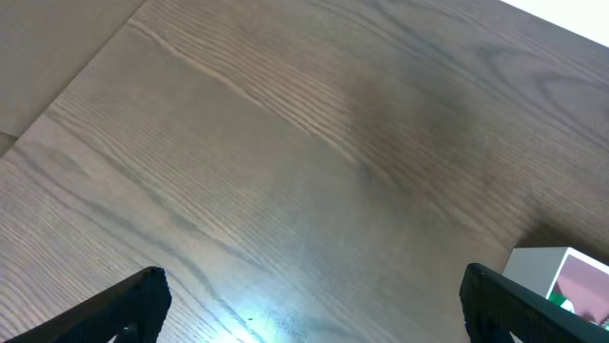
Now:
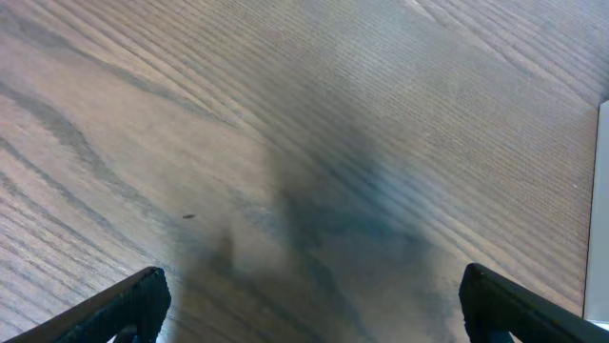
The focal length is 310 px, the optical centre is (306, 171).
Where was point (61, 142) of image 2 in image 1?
[198, 280]
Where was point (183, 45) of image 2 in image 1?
[246, 223]
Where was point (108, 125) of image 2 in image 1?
[215, 271]
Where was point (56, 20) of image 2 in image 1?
[191, 213]
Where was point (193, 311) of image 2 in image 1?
out of view
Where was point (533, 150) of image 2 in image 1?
[447, 285]
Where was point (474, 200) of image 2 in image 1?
[397, 317]
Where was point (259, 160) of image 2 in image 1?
[281, 290]
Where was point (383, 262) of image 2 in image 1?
out of view
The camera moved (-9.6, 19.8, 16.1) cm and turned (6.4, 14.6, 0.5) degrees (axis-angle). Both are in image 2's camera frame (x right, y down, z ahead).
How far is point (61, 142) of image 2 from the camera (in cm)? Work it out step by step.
Same point in image 1: (198, 280)
Lens distortion: small
Without the rotation = (198, 280) rotated by (-6.4, -14.6, -0.5) degrees = (91, 341)
Disparity in y = 341 - 142 = 199 px
Pixels from centre = 341 - 171 = 170 px
Depth = (focal length × move down - pixels from centre × move ahead) / disparity = (310 × 19.8 - 170 × 16.1) / 199 = (6138 - 2737) / 199 = 3401 / 199 = 17.1 cm
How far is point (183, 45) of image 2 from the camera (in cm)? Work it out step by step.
Same point in image 1: (246, 223)
Lens distortion: small
Without the rotation = (246, 223) rotated by (-6.4, -14.6, -0.5) degrees = (155, 267)
Disparity in y = 267 - 45 = 222 px
Pixels from centre = 267 - 171 = 96 px
Depth = (focal length × move down - pixels from centre × move ahead) / disparity = (310 × 19.8 - 96 × 16.1) / 222 = (6138 - 1545.6) / 222 = 4592.4 / 222 = 20.7 cm
